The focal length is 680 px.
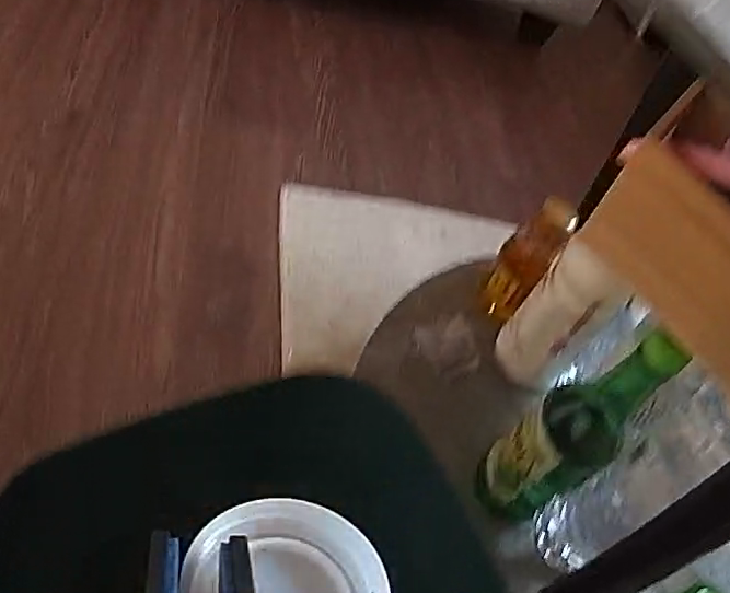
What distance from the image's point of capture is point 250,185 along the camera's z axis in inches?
31.85

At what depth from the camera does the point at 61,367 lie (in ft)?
1.950

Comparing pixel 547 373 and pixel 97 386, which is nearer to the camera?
pixel 547 373

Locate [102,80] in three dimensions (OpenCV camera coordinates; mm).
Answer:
(-354, -317, 871)

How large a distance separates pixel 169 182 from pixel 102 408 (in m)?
0.313

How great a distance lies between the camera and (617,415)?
415mm

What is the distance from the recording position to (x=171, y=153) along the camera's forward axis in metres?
0.809

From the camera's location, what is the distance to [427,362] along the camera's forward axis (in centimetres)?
55.0

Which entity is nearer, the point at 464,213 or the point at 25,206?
the point at 25,206

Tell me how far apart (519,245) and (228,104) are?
512 mm

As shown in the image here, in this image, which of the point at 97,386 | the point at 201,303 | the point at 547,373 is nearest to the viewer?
the point at 547,373

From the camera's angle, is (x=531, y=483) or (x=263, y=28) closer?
(x=531, y=483)

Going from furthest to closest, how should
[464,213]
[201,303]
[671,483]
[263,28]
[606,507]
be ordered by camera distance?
1. [263,28]
2. [464,213]
3. [201,303]
4. [606,507]
5. [671,483]

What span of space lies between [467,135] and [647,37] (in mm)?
923

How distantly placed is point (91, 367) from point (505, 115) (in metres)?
0.782

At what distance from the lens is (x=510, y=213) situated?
36.21 inches

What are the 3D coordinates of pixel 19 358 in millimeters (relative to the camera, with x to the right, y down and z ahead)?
(-331, 55, 585)

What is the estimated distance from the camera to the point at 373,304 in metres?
0.746

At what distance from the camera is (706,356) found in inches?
12.90

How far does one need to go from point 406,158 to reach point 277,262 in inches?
11.28

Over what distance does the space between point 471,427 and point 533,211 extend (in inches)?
19.58

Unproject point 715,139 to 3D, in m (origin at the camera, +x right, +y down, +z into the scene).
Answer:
(0.206, -0.094, 0.344)

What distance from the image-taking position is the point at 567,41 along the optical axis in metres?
1.373
